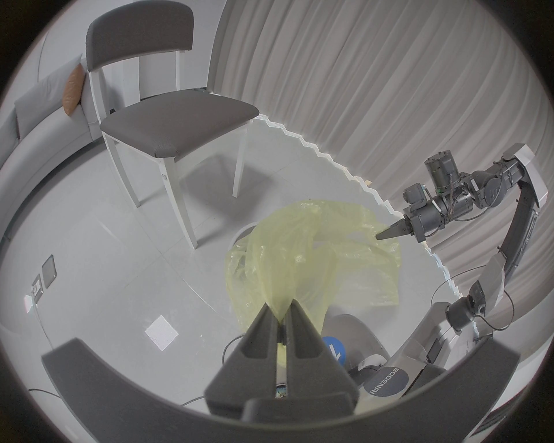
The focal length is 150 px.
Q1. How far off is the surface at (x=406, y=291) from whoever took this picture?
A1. Roughly 78.5 centimeters.

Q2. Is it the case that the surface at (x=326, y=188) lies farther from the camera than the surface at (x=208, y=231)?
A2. Yes.

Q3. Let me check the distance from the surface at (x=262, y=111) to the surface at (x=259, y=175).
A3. Roughly 107.4 centimeters.

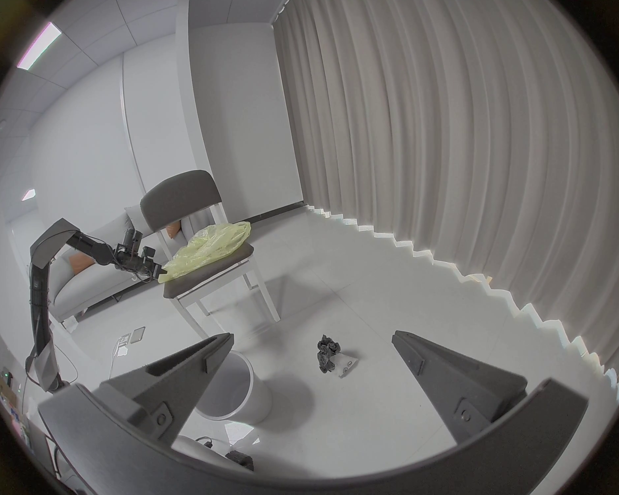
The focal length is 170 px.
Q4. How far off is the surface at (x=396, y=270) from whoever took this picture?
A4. Roughly 102.8 centimeters.

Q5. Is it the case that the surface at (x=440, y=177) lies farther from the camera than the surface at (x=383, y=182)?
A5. No.

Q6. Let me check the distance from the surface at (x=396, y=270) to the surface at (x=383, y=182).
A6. Roughly 66.8 centimeters.

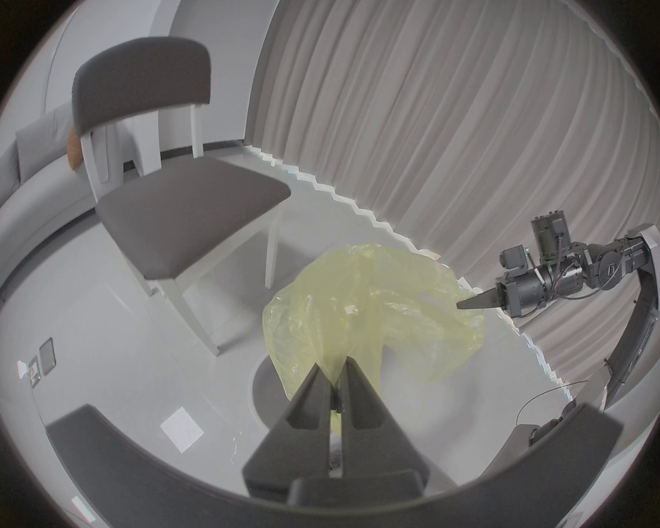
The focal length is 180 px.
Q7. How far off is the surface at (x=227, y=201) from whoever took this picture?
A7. Roughly 31.7 centimeters.

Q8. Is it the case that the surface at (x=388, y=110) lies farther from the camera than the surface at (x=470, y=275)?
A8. No.

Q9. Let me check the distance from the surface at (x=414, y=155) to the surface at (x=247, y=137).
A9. Roughly 182.7 centimeters.

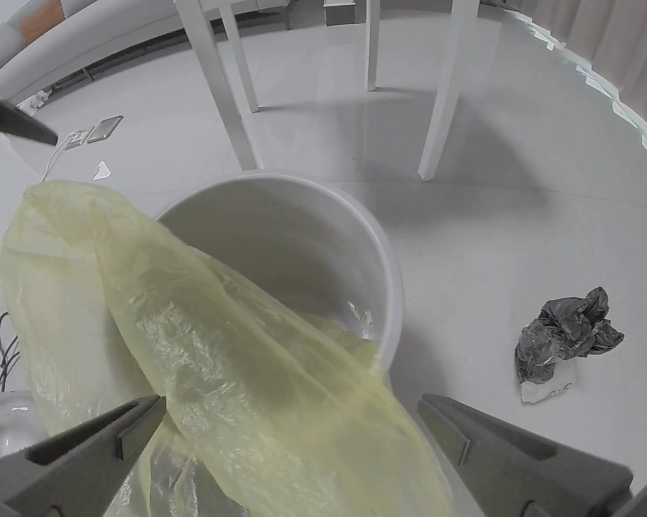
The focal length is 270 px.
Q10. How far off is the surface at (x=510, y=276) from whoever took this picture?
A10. Roughly 42.5 centimeters.

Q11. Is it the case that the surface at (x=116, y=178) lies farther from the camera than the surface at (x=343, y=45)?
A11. No.

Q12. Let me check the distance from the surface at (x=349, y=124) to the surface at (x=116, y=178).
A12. Roughly 64.9 centimeters.

